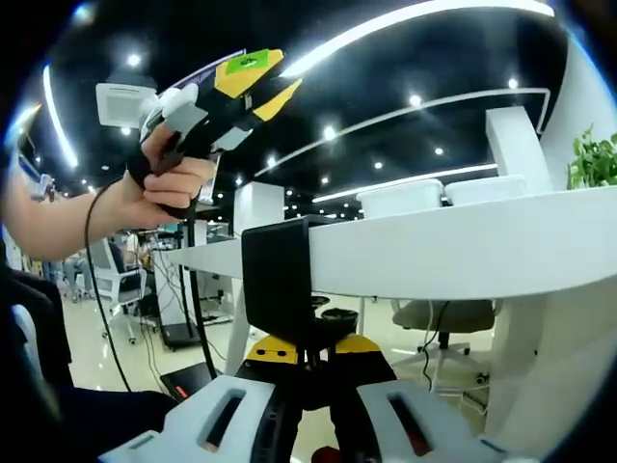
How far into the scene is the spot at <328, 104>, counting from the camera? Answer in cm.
282.7 cm from the camera.

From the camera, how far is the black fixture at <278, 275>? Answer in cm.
Looks like 8.4 cm.

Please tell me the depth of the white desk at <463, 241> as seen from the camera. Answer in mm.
43 mm.

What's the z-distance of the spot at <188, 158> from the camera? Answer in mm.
Roughly 151 mm from the viewpoint.

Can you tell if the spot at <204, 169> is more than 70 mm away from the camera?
Yes

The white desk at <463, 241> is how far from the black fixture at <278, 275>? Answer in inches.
Approximately 2.7 in.

